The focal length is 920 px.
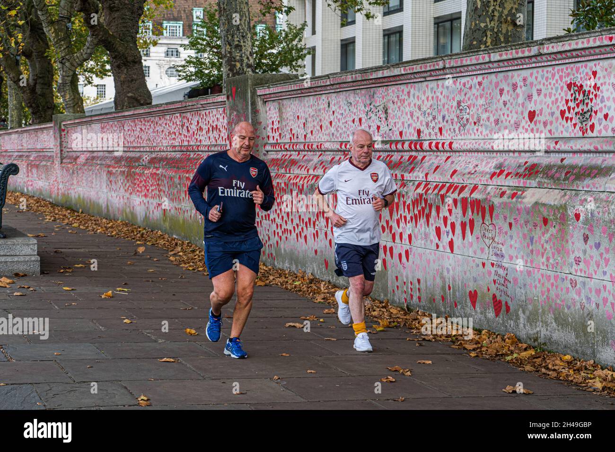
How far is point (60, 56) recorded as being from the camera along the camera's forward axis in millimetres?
26500

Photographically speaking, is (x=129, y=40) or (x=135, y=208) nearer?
(x=135, y=208)

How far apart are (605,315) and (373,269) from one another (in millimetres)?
1970

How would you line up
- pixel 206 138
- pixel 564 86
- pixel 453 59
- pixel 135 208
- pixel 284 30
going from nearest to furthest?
pixel 564 86, pixel 453 59, pixel 206 138, pixel 135 208, pixel 284 30

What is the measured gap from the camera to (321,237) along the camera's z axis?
1065cm

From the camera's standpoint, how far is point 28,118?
6481 cm

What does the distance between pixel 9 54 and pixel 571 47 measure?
29812 millimetres

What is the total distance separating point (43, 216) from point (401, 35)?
2976 cm

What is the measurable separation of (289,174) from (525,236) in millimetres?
4803

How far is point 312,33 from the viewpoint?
5366 cm

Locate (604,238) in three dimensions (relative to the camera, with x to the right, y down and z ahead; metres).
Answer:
(2.09, 0.09, 6.45)

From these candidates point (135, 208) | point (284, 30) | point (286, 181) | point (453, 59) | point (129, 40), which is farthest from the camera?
point (284, 30)

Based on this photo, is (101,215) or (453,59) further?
(101,215)

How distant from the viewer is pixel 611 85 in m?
6.56

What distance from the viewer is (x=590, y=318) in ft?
21.6

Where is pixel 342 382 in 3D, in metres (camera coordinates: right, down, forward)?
(0.24, 1.05, 6.18)

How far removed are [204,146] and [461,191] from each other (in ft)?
23.3

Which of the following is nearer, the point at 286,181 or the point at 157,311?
the point at 157,311

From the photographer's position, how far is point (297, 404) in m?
5.54

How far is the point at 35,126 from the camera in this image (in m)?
27.5

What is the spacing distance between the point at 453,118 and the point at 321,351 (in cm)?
264

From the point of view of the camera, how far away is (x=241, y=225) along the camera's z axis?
7.02m

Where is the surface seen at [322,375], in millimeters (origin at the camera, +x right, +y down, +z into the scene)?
(103, 1037, 6367)
